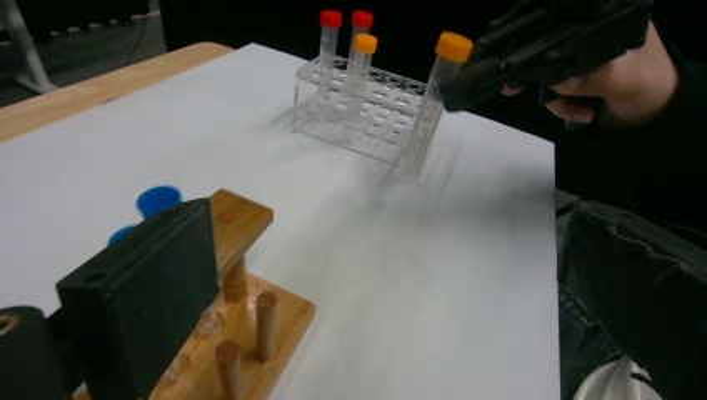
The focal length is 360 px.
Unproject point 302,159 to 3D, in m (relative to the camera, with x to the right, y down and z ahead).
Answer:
(-0.054, -0.044, 0.384)

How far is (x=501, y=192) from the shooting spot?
395 millimetres

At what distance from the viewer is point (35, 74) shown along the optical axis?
142.5 cm

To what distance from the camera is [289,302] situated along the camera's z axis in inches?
9.33

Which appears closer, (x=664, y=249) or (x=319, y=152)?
(x=664, y=249)

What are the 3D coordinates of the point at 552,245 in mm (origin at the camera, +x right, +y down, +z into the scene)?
(190, 43, 344)

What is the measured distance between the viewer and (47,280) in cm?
23.7

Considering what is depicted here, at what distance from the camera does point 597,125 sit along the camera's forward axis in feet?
0.968

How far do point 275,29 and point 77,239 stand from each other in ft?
3.726

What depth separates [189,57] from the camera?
1.885ft

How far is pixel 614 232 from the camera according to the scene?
7.3cm

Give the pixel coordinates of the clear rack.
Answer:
[359, 125]

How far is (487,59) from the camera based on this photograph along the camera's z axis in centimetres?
23.7

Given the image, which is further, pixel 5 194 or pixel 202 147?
pixel 202 147

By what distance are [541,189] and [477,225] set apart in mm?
122

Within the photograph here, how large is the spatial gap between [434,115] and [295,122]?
20.0cm

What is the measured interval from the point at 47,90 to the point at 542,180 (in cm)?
184.7

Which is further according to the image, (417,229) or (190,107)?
(190,107)
